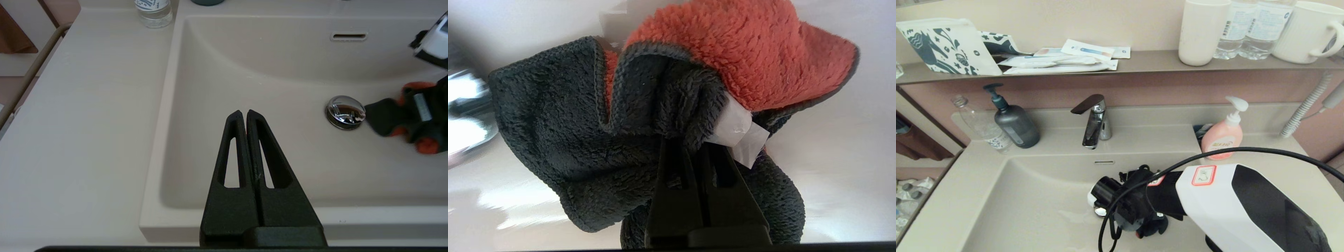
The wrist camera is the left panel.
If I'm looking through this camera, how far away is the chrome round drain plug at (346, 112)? 432 mm.
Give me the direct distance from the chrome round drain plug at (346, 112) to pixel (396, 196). 162 mm.
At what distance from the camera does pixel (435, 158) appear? 391 mm.
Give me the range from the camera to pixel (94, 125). 366 mm.
